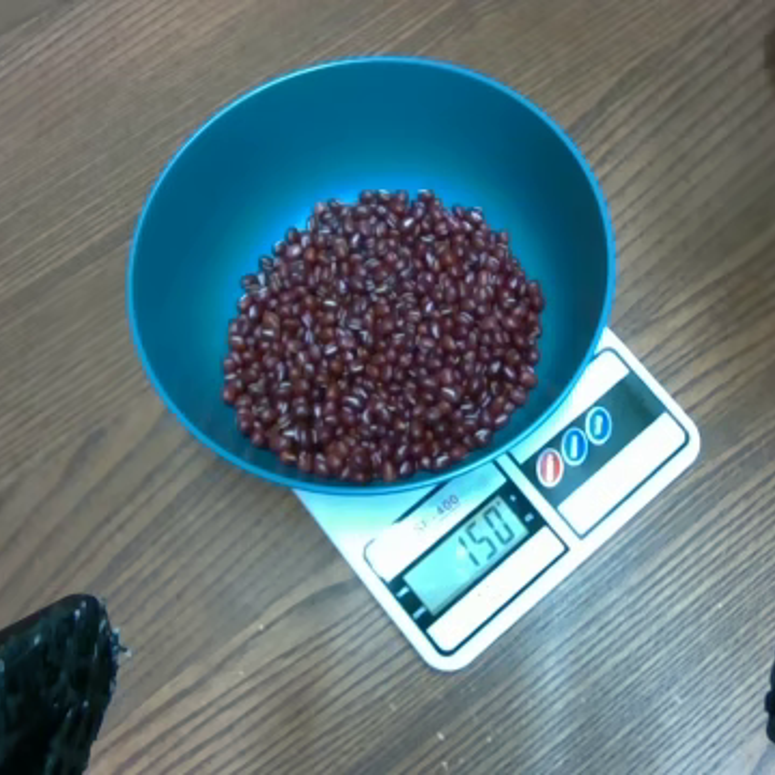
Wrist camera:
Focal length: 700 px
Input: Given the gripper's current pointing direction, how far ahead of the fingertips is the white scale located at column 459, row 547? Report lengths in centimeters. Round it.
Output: ~16 cm
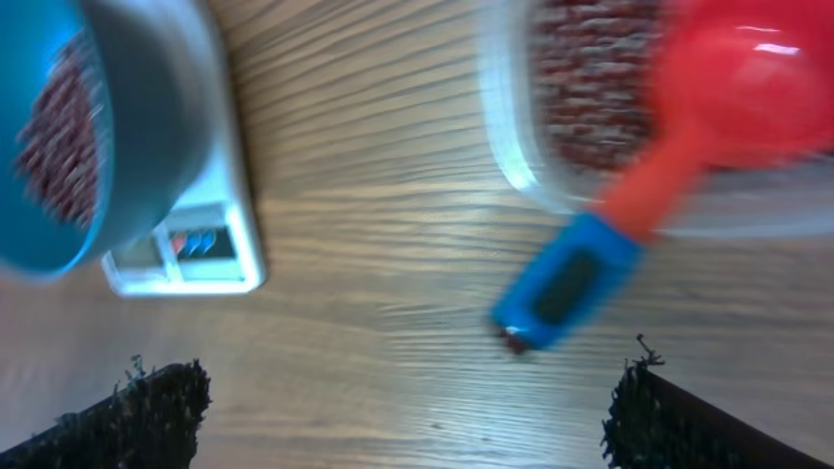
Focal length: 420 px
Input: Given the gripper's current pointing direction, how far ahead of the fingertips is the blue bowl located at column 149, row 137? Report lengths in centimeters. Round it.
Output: ~15 cm
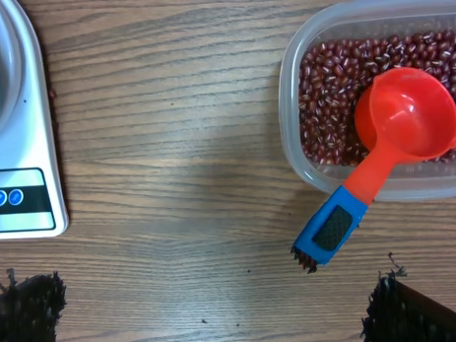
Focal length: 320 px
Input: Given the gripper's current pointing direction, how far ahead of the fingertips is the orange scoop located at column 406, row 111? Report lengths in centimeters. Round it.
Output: ~15 cm
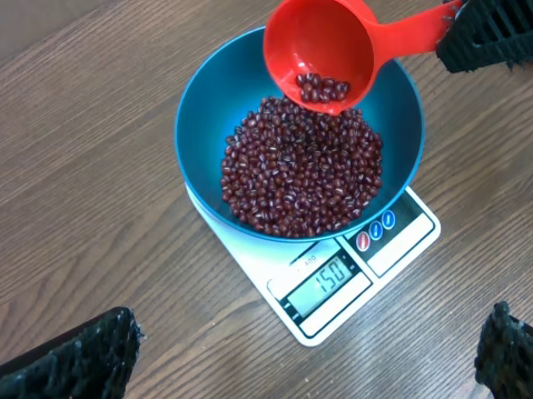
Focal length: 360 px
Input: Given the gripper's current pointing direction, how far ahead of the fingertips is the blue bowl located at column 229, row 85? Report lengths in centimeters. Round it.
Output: ~23 cm
